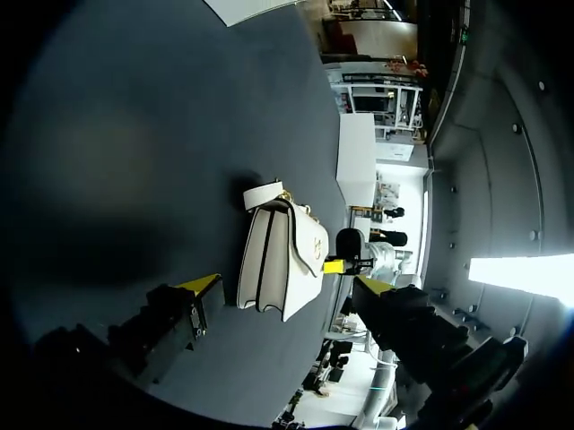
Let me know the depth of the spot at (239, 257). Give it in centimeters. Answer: ~21.2 cm
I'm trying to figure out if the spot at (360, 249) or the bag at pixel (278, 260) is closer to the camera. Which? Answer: The bag at pixel (278, 260)
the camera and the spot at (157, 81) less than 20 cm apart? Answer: Yes
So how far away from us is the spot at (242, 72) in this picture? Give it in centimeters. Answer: ~17.3 cm
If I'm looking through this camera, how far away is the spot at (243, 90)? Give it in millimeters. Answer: ~182 mm
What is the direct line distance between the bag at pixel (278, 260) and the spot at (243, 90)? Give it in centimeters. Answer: ~19.9 cm
